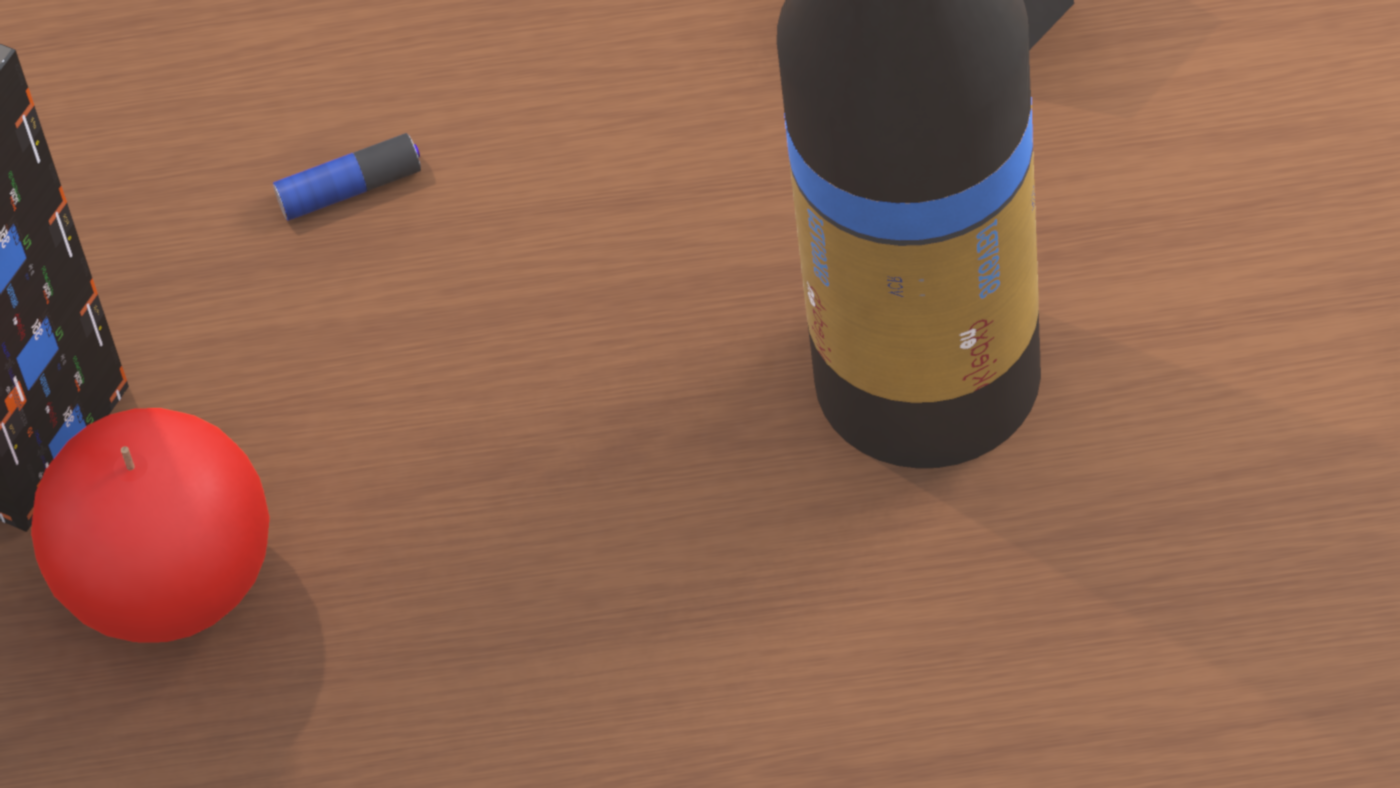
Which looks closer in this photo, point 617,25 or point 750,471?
point 750,471

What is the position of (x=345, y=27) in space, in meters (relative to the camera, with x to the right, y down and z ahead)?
(-0.127, -0.131, 1.641)

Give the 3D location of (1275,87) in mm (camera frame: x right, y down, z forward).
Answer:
(199, -106, 1592)

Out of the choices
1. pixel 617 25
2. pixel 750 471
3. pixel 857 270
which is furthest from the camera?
pixel 617 25

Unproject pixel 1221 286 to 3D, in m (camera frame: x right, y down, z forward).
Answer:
(0.176, -0.036, 1.548)

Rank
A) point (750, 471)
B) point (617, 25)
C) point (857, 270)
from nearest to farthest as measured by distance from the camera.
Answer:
point (857, 270) < point (750, 471) < point (617, 25)

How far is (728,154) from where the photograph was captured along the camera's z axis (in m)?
1.596

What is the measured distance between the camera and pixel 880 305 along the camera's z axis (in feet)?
4.731

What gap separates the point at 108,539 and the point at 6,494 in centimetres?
7.6

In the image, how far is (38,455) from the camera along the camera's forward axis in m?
1.520

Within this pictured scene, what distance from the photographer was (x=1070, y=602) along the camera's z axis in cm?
148.6

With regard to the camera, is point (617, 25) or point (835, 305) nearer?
point (835, 305)

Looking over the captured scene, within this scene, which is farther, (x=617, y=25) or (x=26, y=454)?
(x=617, y=25)

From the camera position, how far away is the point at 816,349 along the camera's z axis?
1.501 meters

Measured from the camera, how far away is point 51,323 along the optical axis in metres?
1.494

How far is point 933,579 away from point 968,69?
0.207 metres

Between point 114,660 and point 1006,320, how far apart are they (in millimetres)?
312

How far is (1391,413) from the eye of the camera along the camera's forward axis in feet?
4.971

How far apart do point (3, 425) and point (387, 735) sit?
0.526ft

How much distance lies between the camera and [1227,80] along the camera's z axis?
1.596 meters

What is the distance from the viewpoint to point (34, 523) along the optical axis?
147.6cm

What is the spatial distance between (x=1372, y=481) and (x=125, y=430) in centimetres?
40.5

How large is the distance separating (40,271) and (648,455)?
21.1 cm
